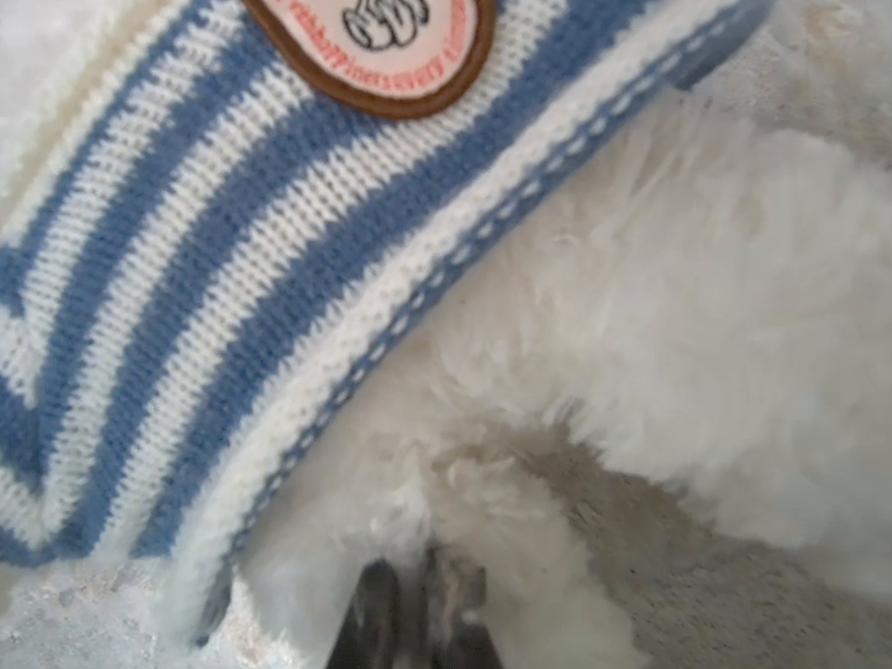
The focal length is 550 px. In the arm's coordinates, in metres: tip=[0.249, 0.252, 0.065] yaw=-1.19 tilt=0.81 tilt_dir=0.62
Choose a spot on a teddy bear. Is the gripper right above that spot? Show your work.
Teddy bear: at (372, 219)
Where the gripper would land: (444, 541)
Error right in the image: about 0.005 m (as if seen from straight overhead; perspective puts the point's pixel left of the landing spot)
Error up in the image: about 0.048 m
Image right, in the arm's axes = (cos(yaw), sin(yaw)) = (cos(-1.19), sin(-1.19)) = (0.372, -0.928)
Image up, in the arm's axes = (-sin(yaw), cos(yaw)) = (0.928, 0.372)
Move = error right * image right + error up * image up = 0.005 * (0.372, -0.928) + 0.048 * (0.928, 0.372) = (0.046, 0.013) m
Target = tip + move = (0.249, 0.252) + (0.046, 0.013) = (0.295, 0.265) m
Distance to move = sqrt(0.046^2 + 0.013^2) = 0.048 m
Lined up (within 0.02 m)? 0.048 >= 0.02, so no
